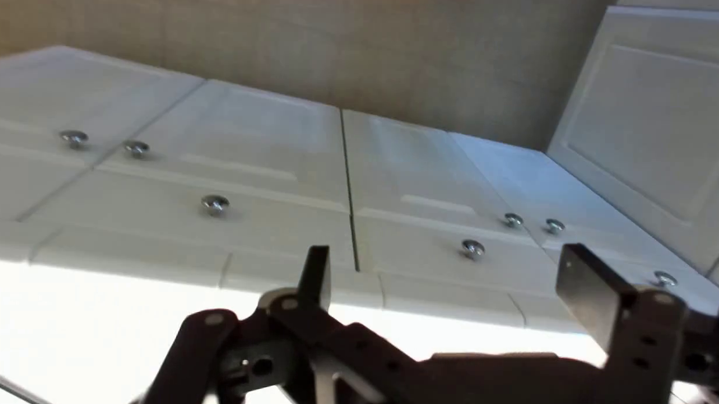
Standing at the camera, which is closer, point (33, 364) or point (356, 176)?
point (33, 364)

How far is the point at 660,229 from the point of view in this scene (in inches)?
31.44

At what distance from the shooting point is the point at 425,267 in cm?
50.3

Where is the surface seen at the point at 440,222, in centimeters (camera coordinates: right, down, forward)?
(12.1, 3.0, 63.2)

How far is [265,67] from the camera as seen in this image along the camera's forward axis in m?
1.173

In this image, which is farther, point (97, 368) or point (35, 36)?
point (35, 36)

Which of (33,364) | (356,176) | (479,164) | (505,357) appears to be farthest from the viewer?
(479,164)

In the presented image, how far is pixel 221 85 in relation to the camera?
1114mm

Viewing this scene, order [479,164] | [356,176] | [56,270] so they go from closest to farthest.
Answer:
[56,270] → [356,176] → [479,164]

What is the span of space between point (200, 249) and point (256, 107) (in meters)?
0.628

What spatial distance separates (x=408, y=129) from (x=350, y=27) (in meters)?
0.313

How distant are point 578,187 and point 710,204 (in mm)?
299

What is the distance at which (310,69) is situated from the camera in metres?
1.185

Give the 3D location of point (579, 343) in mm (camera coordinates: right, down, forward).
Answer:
(237, 153, 453)

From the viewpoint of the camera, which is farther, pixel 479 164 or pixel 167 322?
pixel 479 164

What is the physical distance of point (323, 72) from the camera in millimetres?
1192

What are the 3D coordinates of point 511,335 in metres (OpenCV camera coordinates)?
(0.158, 0.140, 0.441)

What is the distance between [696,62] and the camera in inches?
33.60

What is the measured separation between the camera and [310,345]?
3.75 inches

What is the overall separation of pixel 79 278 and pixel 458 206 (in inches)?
20.90

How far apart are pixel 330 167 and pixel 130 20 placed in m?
0.753

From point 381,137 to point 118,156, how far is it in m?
0.573

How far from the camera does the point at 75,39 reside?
1.104 meters
